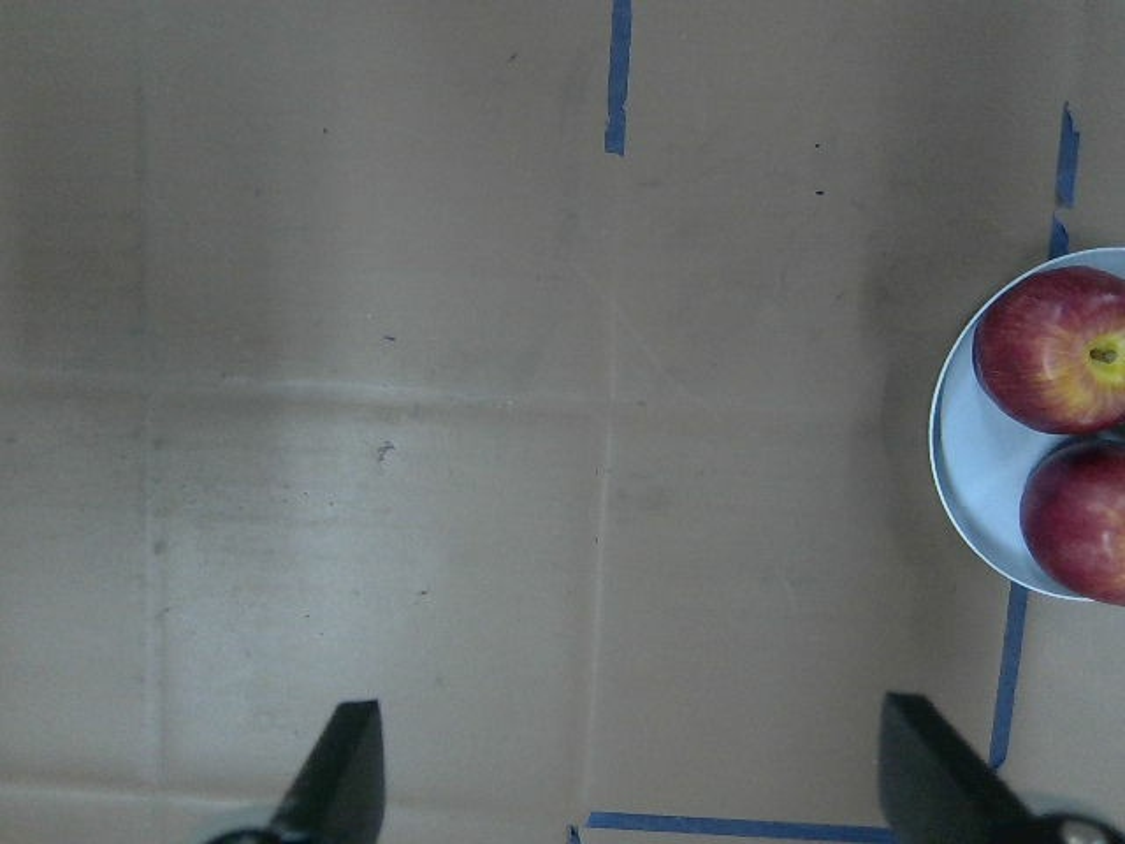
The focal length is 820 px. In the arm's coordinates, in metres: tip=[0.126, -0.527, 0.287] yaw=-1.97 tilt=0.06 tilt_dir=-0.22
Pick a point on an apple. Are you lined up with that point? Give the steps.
Apple: pixel (1048, 341)
Going straight down, the gripper lands at: (598, 505)
Gap right in the image ~ 0.200 m
Gap up in the image ~ 0.081 m
Image right, in the arm's axes = (cos(yaw), sin(yaw)) = (cos(-1.97), sin(-1.97)) = (-0.389, -0.921)
Image up, in the arm's axes = (-sin(yaw), cos(yaw)) = (0.921, -0.389)
Move = gap right * image right + gap up * image up = 0.200 * (-0.389, -0.921) + 0.081 * (0.921, -0.389) = (-0.003, -0.216) m
Goal = tip + move = (0.126, -0.527) + (-0.003, -0.216) = (0.123, -0.743) m
Length of the move = sqrt((-0.003)**2 + (-0.216)**2) = 0.216 m
Lined up (within 0.02 m)? 0.216 >= 0.02, so no
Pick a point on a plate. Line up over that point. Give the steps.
Plate: pixel (987, 456)
Going straight down, the gripper lands at: (598, 505)
Gap right in the image ~ 0.205 m
Gap up in the image ~ 0.024 m
Image right, in the arm's axes = (cos(yaw), sin(yaw)) = (cos(-1.97), sin(-1.97)) = (-0.389, -0.921)
Image up, in the arm's axes = (-sin(yaw), cos(yaw)) = (0.921, -0.389)
Move = gap right * image right + gap up * image up = 0.205 * (-0.389, -0.921) + 0.024 * (0.921, -0.389) = (-0.058, -0.198) m
Goal = tip + move = (0.126, -0.527) + (-0.058, -0.198) = (0.068, -0.725) m
Length of the move = sqrt((-0.058)**2 + (-0.198)**2) = 0.206 m
Already lined up (within 0.02 m)? 0.206 >= 0.02, so no
